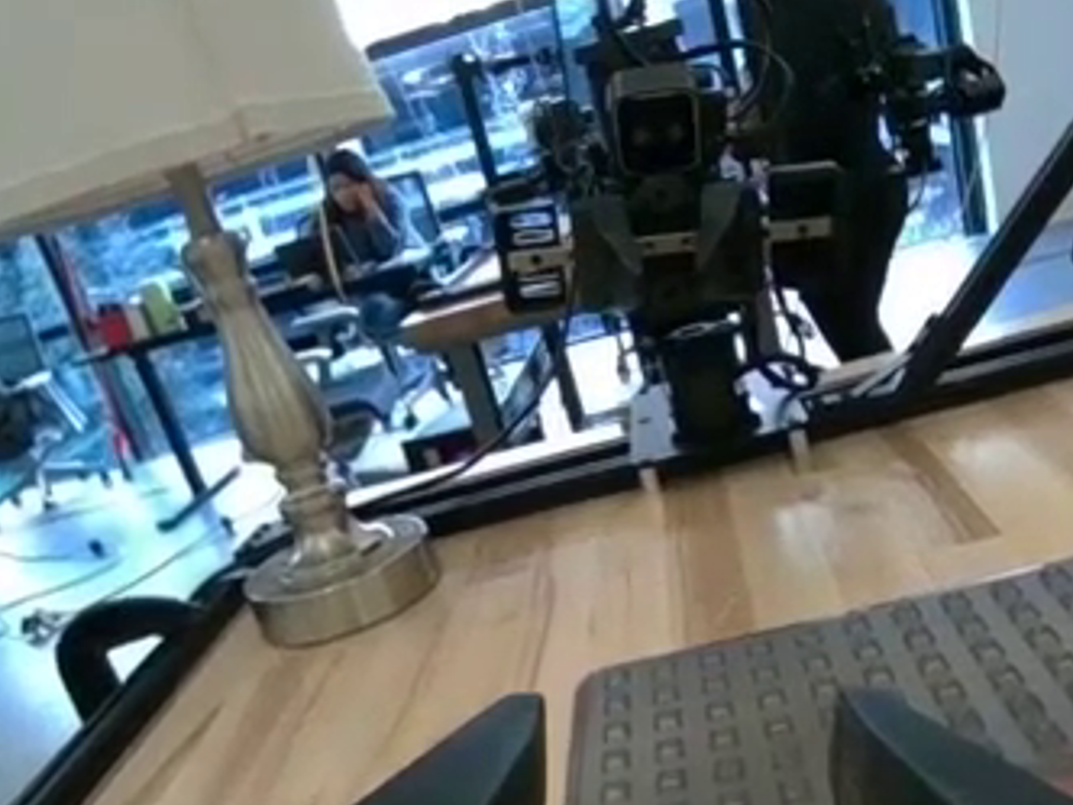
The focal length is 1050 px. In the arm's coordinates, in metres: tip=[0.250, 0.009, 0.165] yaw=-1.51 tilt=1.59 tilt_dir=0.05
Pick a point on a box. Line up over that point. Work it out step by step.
Box: at (1068, 661)
Where the gripper would land: below the picture
Error right in the picture ≈ 0.103 m
Error up in the picture ≈ 0.185 m
Picture right, in the arm's axes = (cos(yaw), sin(yaw)) = (cos(-1.51), sin(-1.51)) = (0.061, -0.998)
Picture up, in the arm's axes = (-sin(yaw), cos(yaw)) = (0.998, 0.061)
Move = error right * picture right + error up * picture up = 0.103 * (0.061, -0.998) + 0.185 * (0.998, 0.061) = (0.191, -0.092) m
Target = tip + move = (0.250, 0.009) + (0.191, -0.092) = (0.441, -0.083) m
Distance to move = sqrt(0.191^2 + (-0.092)^2) = 0.212 m
Lined up before moving (within 0.02 m)? 0.212 >= 0.02, so no
